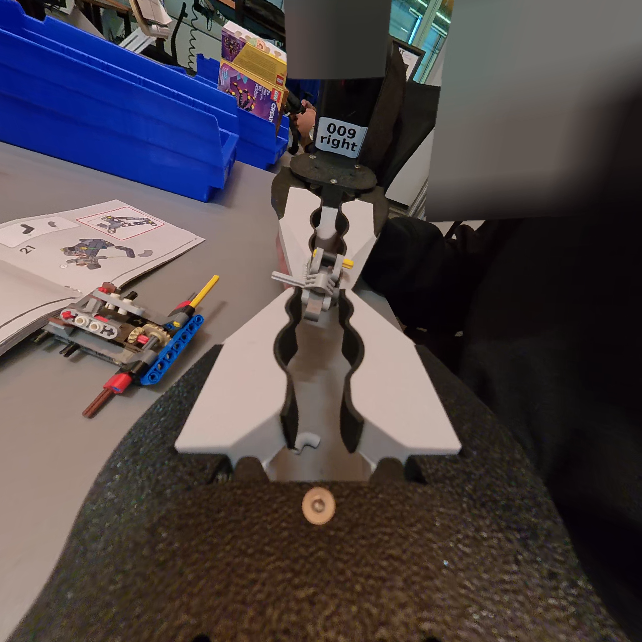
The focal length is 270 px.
Input: Does the surface at (454, 387) lie beyond 0.1 metres of the camera?
Output: no
Input: Depth estimate for the surface at (395, 414), please.
Output: 0.072 metres
Input: Depth reading at the surface at (49, 311)?
Output: 0.159 metres
